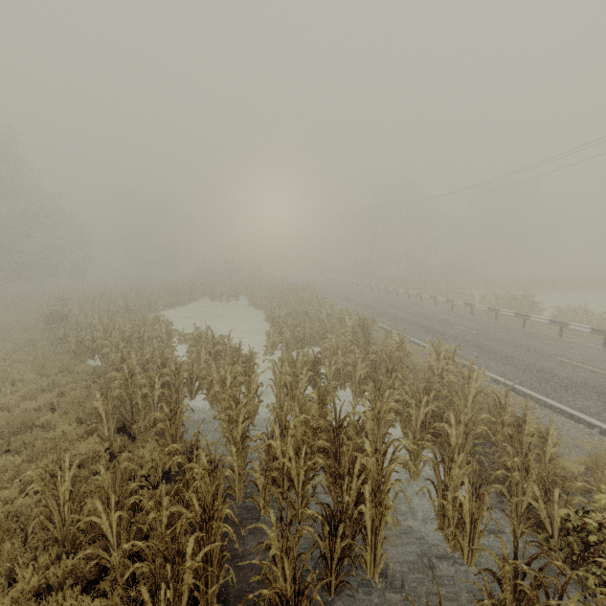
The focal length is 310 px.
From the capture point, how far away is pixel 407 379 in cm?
886

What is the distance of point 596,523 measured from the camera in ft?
11.3

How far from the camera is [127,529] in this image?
175 inches

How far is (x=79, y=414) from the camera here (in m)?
8.06

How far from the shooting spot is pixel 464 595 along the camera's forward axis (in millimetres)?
4269

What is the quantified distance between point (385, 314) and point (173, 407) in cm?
1718

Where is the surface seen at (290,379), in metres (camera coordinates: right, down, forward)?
(-0.35, 2.13, 8.49)

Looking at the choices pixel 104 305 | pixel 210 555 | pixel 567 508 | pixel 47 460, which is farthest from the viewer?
pixel 104 305

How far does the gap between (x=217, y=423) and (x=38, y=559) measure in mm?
4480

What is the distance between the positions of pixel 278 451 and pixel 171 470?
2.67m

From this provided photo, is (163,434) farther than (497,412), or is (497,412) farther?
(163,434)

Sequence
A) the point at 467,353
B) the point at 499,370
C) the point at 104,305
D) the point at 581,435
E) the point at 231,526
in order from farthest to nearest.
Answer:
the point at 104,305 > the point at 467,353 > the point at 499,370 > the point at 581,435 > the point at 231,526

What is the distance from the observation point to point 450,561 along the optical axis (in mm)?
4749

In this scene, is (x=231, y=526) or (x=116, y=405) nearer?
(x=231, y=526)

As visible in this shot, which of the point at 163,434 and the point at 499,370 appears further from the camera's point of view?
the point at 499,370

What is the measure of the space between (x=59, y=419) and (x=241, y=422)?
15.4ft

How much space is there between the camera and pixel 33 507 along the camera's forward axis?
16.9 feet

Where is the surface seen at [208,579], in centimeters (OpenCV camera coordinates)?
(-123, 359, 396)

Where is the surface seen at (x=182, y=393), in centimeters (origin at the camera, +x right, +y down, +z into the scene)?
(-384, 290, 972)
